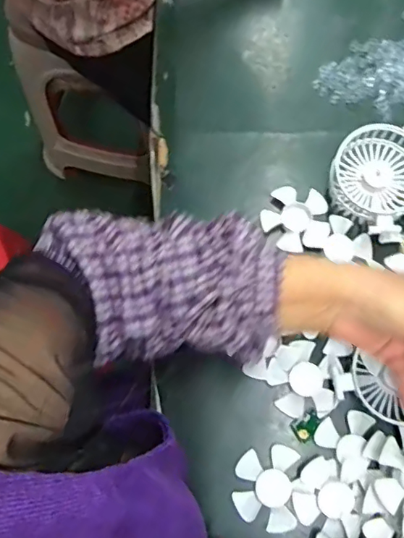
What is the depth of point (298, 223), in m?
0.52
